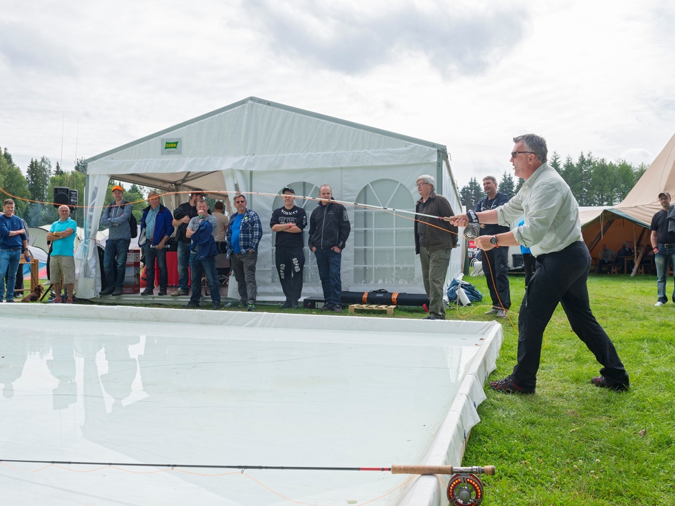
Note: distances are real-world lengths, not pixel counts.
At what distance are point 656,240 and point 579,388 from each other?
5.12m

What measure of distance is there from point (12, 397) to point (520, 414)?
2729 millimetres

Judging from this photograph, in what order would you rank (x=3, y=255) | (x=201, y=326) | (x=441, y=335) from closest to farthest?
(x=441, y=335) < (x=201, y=326) < (x=3, y=255)

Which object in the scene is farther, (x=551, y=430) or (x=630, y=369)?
(x=630, y=369)

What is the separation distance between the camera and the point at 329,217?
24.1 ft

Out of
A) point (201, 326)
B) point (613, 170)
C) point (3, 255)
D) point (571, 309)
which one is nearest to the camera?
point (571, 309)

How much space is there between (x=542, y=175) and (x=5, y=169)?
60.9 metres

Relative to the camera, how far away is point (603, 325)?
554 cm

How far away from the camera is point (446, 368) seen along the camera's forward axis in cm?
337

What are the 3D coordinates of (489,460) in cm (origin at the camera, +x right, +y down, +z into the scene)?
(66, 90, 221)

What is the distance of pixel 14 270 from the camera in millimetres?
8655

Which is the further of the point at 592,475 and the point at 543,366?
the point at 543,366

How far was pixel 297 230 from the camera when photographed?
7.48m

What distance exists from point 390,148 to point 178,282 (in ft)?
14.7

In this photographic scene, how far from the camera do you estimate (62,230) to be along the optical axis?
27.5ft

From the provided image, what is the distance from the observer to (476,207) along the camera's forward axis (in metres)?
7.47

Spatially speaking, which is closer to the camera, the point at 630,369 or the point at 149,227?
the point at 630,369

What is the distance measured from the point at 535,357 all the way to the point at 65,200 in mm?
8176

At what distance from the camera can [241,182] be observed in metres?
8.11

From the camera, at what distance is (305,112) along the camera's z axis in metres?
7.82

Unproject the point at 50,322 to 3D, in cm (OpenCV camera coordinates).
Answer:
(-313, 76, 583)

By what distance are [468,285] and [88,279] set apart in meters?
6.38

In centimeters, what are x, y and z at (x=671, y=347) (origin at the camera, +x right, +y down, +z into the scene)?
(280, 79, 419)
